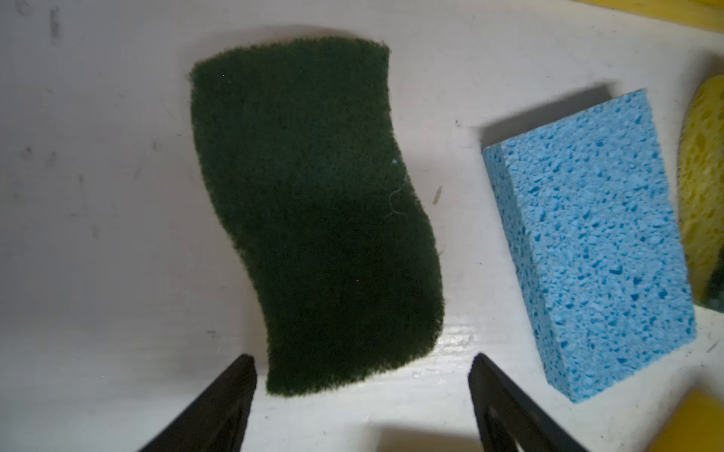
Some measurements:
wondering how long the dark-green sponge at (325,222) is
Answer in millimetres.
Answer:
Roughly 110 millimetres.
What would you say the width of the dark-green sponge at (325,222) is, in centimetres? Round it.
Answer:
About 6 centimetres across.
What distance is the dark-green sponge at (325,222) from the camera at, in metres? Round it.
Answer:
Roughly 0.09 metres.
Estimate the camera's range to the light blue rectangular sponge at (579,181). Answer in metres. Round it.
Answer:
Around 0.11 metres.
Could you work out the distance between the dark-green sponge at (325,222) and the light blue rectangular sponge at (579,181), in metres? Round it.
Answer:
Somewhere around 0.11 metres.
